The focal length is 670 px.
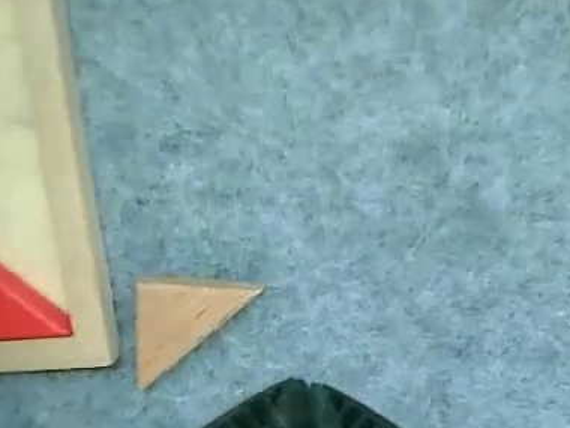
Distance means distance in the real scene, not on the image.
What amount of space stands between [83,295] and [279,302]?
5.4 cm

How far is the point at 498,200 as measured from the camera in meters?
0.185

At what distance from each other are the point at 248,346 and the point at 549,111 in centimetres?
10.8

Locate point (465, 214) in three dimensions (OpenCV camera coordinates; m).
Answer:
(0.051, 0.000, 0.186)

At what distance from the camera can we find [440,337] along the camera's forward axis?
7.65 inches

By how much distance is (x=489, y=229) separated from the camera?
0.186m

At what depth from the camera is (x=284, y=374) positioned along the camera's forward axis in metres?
0.202

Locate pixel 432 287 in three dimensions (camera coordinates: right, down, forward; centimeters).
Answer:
(4.3, 2.1, 19.2)

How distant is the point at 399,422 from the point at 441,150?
84 mm

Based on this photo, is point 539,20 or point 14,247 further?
point 14,247

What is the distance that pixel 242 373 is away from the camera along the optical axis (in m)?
0.203

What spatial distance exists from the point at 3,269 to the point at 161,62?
0.074 m

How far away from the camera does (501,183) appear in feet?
0.603

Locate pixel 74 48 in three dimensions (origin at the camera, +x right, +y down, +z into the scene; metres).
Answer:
(-0.055, -0.043, 0.189)

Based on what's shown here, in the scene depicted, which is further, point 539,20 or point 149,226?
point 149,226

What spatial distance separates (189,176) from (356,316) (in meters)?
0.062

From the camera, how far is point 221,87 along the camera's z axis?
18.7 centimetres

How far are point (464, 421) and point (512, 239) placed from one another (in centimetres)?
5.9

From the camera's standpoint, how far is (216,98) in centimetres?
18.8

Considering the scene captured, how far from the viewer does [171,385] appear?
20.6 cm
